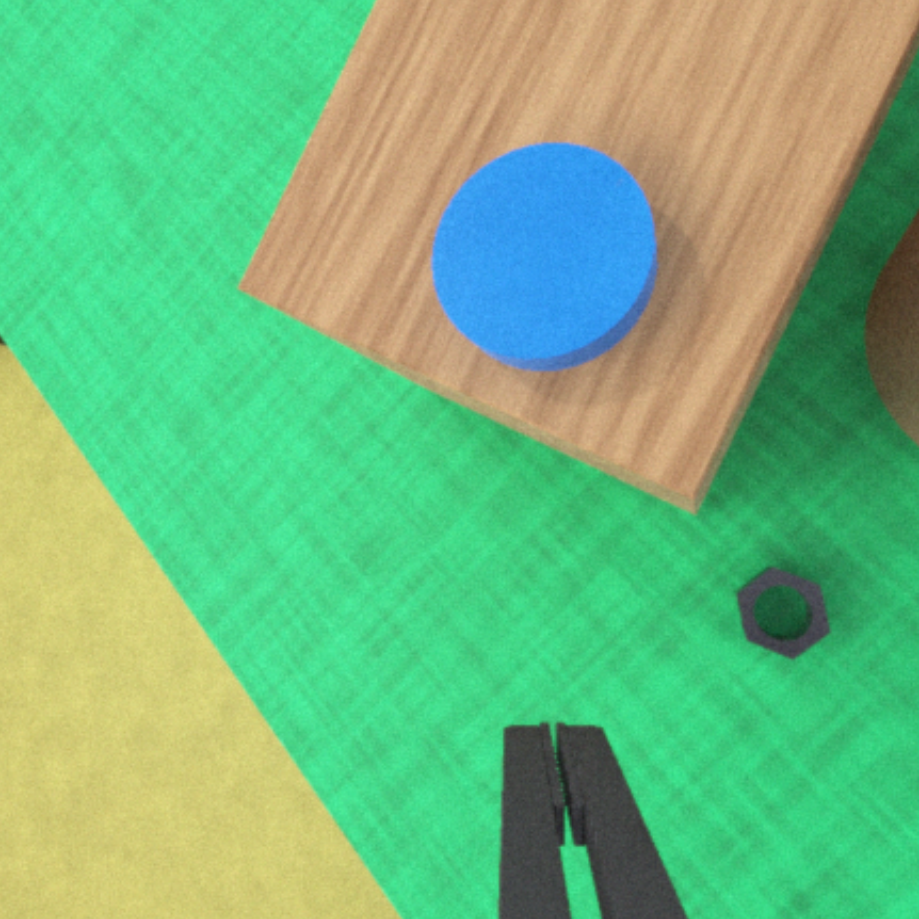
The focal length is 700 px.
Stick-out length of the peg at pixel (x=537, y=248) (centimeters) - 0.7 cm
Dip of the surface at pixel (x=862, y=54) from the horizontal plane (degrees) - 0°
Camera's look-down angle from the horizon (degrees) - 70°
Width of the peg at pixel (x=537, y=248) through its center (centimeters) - 2.9 cm
